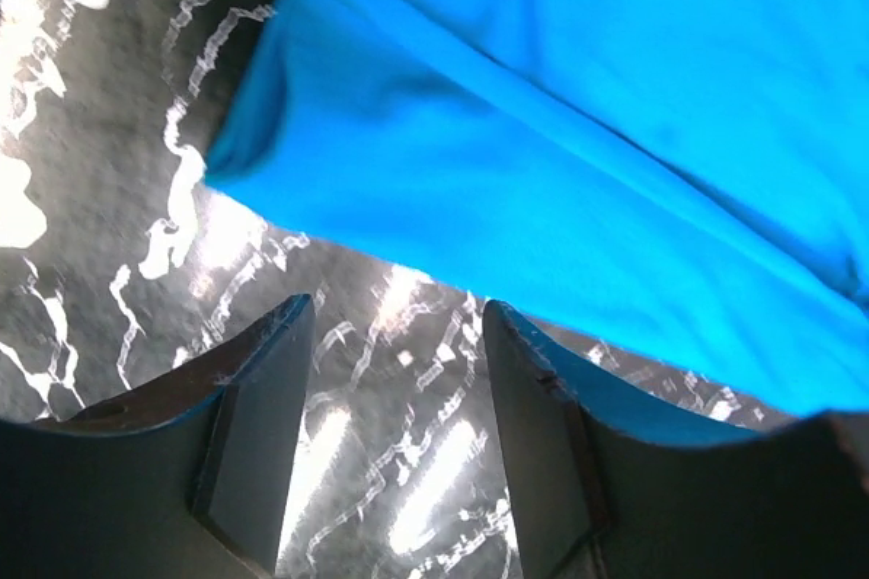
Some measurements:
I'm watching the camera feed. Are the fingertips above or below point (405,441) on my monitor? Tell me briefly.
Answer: In the photo, the fingertips are above point (405,441).
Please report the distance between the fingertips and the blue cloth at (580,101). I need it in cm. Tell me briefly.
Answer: The blue cloth at (580,101) is 13.3 centimetres away.
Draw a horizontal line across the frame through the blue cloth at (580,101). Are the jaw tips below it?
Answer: Yes.
